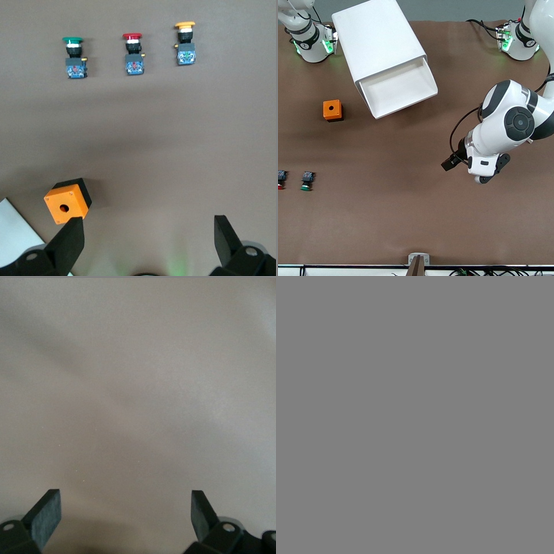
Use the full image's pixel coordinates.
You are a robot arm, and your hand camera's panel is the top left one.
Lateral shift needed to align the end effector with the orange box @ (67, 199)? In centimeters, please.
Relative to the jaws, the side-to-side position of the orange box @ (67, 199) is 20.5 centimeters to the left.

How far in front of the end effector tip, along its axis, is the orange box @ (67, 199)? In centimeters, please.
Moving straight along its axis, the tool tip reaches the level of the orange box @ (67, 199) after 33.1 centimeters.

